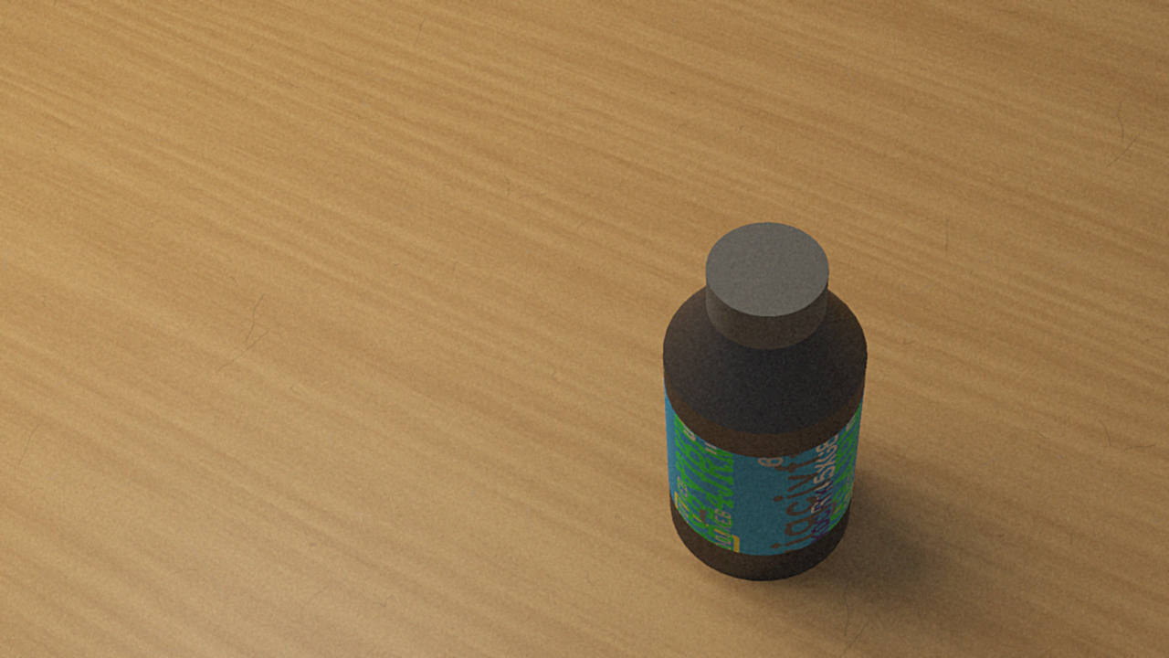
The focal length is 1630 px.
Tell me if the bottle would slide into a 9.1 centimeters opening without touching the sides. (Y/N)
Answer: Y.
